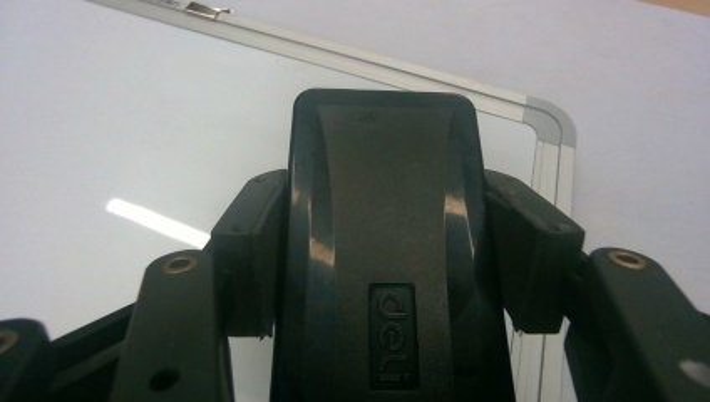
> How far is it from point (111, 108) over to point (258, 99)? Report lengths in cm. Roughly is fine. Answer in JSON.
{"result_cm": 7}
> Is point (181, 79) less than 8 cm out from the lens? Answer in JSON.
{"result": false}
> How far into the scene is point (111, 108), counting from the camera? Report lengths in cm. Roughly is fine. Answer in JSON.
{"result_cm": 17}
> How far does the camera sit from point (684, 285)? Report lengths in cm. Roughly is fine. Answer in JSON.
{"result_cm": 15}
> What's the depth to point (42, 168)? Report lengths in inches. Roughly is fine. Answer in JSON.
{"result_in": 6}
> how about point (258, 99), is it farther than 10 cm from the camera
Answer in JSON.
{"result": true}
